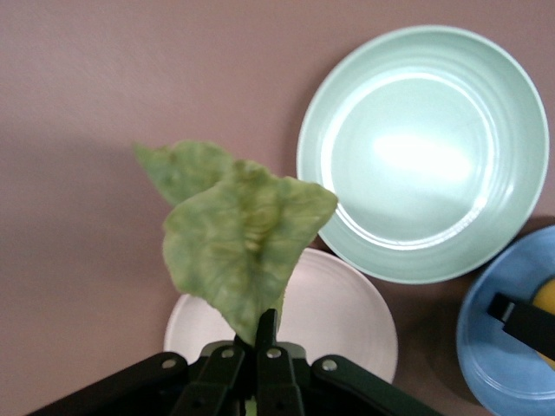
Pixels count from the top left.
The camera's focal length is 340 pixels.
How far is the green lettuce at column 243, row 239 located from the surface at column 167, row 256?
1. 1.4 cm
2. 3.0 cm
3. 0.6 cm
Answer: 2. 3.0 cm
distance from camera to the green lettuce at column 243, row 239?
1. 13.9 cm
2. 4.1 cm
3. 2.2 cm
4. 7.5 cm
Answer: 1. 13.9 cm
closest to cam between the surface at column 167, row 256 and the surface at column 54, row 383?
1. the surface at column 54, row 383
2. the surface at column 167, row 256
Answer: 2. the surface at column 167, row 256
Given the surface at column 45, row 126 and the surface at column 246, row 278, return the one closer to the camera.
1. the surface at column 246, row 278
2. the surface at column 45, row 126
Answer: 1. the surface at column 246, row 278
